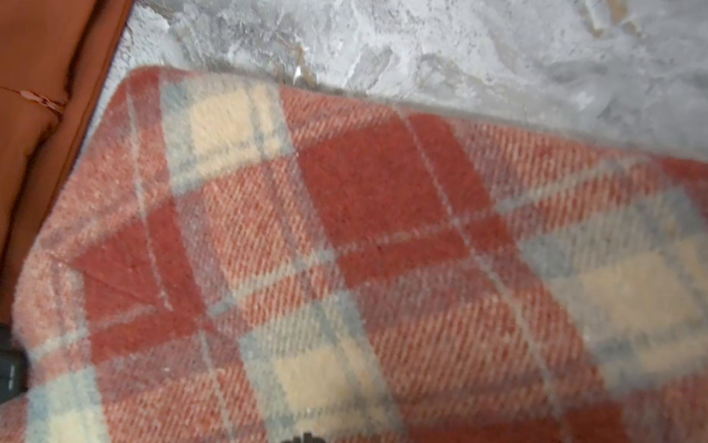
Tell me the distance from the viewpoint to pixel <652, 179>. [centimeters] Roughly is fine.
11 centimeters
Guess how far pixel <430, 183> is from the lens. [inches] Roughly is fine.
5 inches
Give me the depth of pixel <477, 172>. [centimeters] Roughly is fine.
12 centimeters
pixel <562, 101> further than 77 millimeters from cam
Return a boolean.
true
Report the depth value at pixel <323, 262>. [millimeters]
116 millimeters
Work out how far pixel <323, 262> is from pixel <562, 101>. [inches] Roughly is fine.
4 inches
